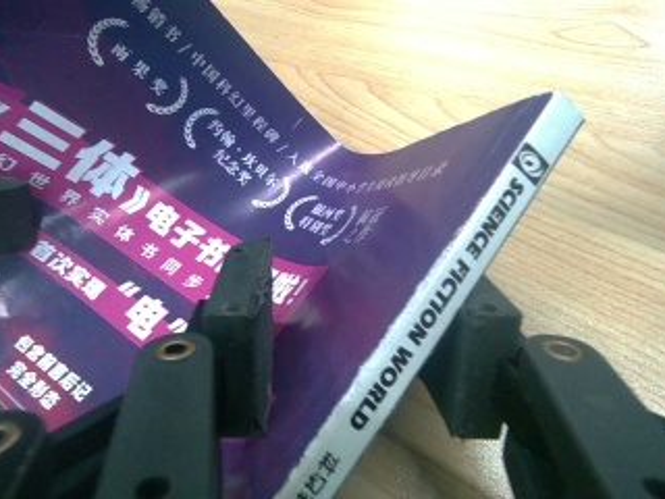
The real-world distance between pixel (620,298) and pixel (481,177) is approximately 69 mm.
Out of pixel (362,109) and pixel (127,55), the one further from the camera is pixel (362,109).
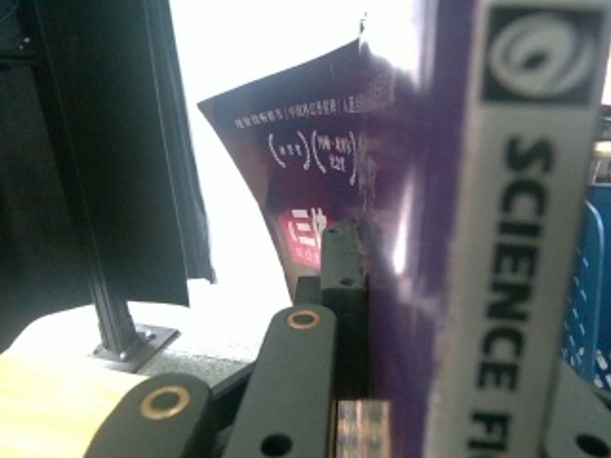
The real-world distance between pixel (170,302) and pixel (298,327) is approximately 1611 mm.
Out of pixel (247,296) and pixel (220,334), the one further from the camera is pixel (247,296).
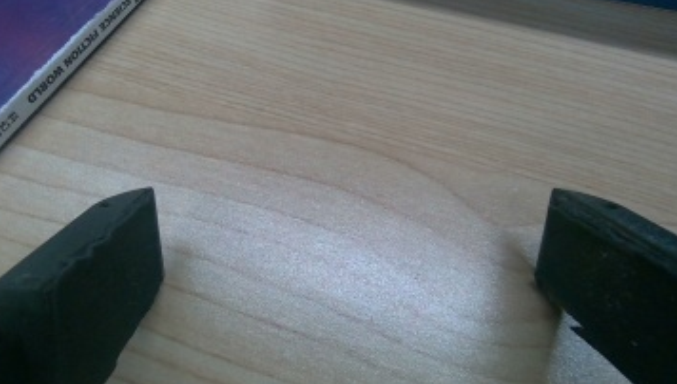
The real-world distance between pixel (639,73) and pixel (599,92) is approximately 16 mm.
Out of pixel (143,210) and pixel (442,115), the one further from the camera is pixel (442,115).
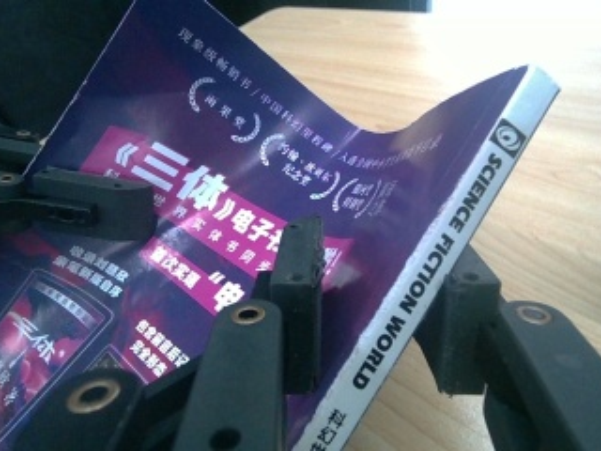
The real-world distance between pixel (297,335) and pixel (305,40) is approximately 453 mm.
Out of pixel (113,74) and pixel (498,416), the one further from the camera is pixel (113,74).
